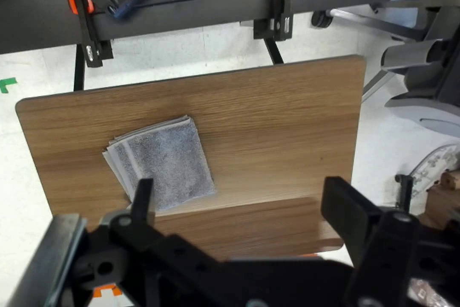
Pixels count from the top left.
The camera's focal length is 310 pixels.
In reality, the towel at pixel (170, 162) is 178 mm wide.
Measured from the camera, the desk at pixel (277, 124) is 594 mm away.
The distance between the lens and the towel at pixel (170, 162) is 585 mm.
